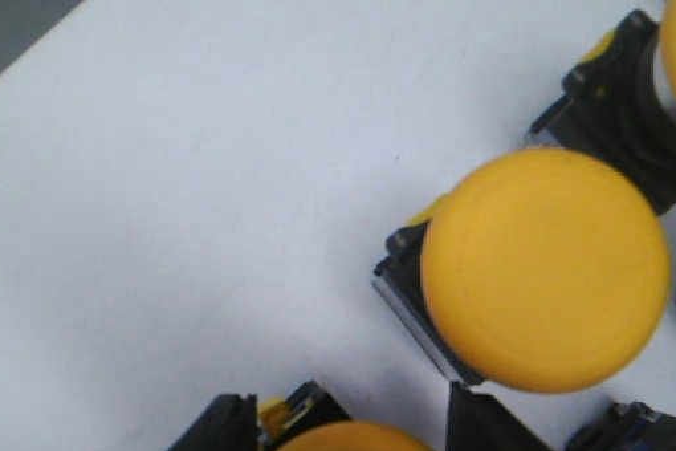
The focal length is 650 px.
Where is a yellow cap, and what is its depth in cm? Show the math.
Pixel: (548, 252)
Endpoints: (459, 184), (632, 357)
Size in the image = √((632 − 459)² + (357 − 184)²) = 245 px
True size ≈ 3.7 cm
Depth = focal length × true size ÷ size in the image = 650 × 3.7 ÷ 245 = 9.8 cm
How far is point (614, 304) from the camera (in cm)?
9.9
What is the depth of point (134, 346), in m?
0.17
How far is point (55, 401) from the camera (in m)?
0.17
